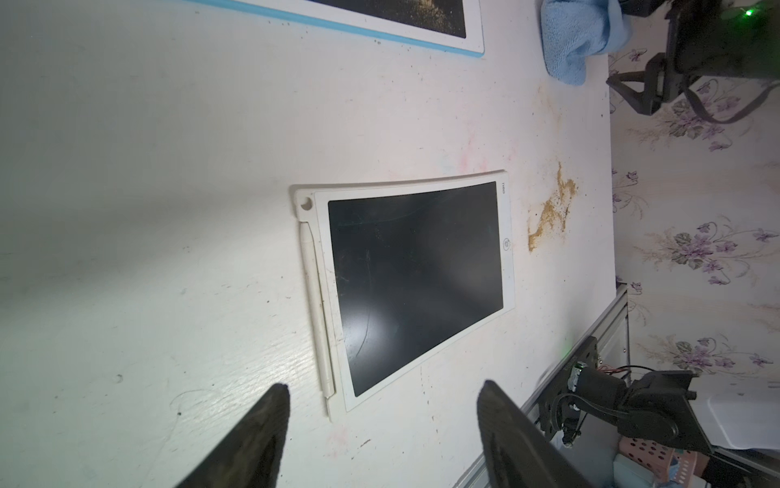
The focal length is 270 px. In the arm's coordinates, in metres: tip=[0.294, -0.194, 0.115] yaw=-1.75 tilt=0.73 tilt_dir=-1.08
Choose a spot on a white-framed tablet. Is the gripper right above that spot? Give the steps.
White-framed tablet: pixel (415, 282)
Going straight down, the gripper lands at: (293, 316)
Gap right in the picture ≈ 0.108 m
Gap up in the picture ≈ 0.009 m
Picture right, in the arm's axes = (cos(yaw), sin(yaw)) = (cos(-1.75), sin(-1.75)) = (-0.178, -0.984)
Picture up, in the arm's axes = (-sin(yaw), cos(yaw)) = (0.984, -0.178)
Move = gap right × picture right + gap up × picture up = 0.108 × (-0.178, -0.984) + 0.009 × (0.984, -0.178) = (-0.010, -0.108) m
Target = tip + move = (0.294, -0.194) + (-0.010, -0.108) = (0.284, -0.302) m
Distance to move = √((-0.010)² + (-0.108)²) = 0.108 m
Lined up (within 0.02 m)? 0.108 ≥ 0.02, so no
